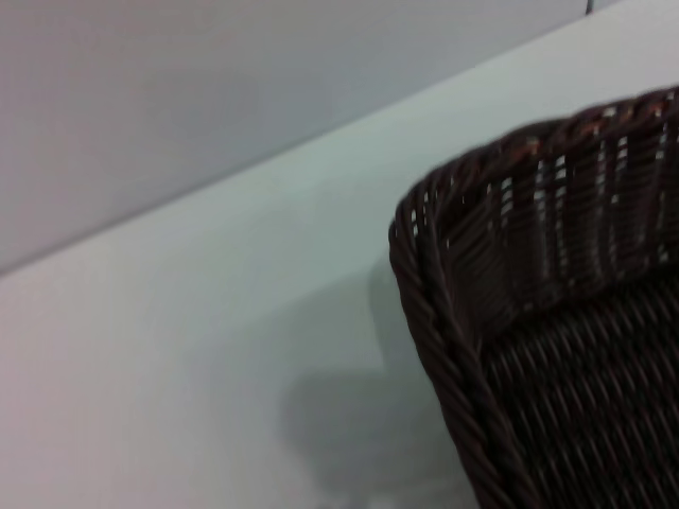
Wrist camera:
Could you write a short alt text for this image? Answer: Close view of the corner of a dark woven container on a white surface.
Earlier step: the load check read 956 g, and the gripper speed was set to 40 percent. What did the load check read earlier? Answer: 956 g
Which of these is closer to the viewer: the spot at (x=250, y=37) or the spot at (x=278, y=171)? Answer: spot at (x=250, y=37)
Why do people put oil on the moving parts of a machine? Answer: Oil reduces friction between the parts, so they move smoothly and wear out more slowly.
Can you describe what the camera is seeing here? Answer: A dark brown, wicker-style basket sits on a plain white surface, with only part of it in view. The part of it we can see looks empty, and soft shadows fall on the surface beside it. A paler greyish area runs across the upper left, beyond a slanted edge.
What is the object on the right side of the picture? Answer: A dark brown woven basket
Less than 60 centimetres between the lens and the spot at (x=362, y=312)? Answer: Yep
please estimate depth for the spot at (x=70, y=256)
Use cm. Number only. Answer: 42.8
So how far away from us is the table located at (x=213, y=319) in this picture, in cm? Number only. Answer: 38.7
